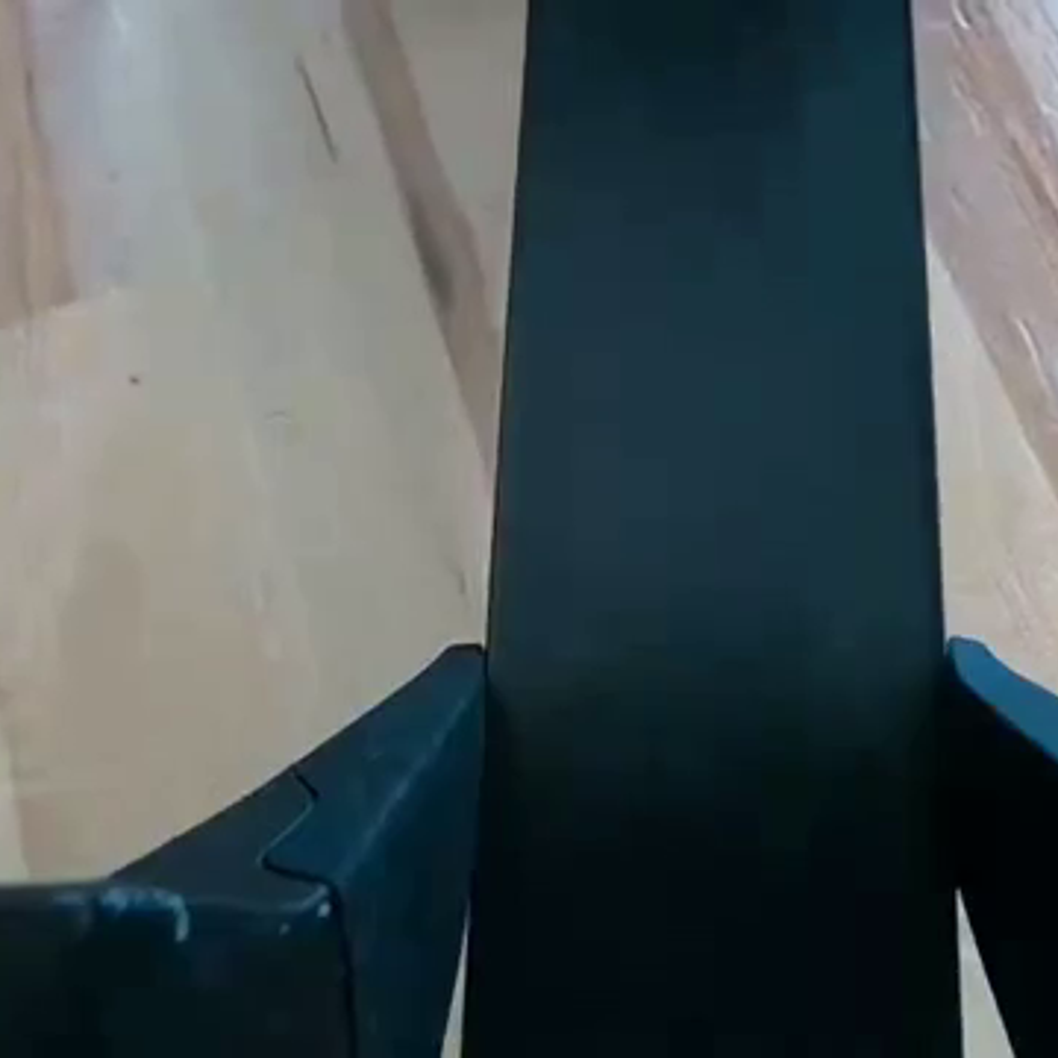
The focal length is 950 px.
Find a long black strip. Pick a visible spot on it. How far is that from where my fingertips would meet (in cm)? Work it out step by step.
Where the fingertips would meet: at (710, 693), depth: about 10.9 cm
Long black strip: at (715, 886), depth: about 8.9 cm
Forward = object depth - fingertip depth = 8.9 - 10.9 = -2.0 cm
Right of the fingertips: about -0.1 cm
Down from the fingertips: about 1.5 cm
Straight-line distance = sqrt(forward^2 + right^2 + down^2) = sqrt((-2.0)^2 + (-0.1)^2 + 1.5^2) = 2.5 cm
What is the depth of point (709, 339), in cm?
10.5
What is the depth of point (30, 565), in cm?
16.4
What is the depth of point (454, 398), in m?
0.167
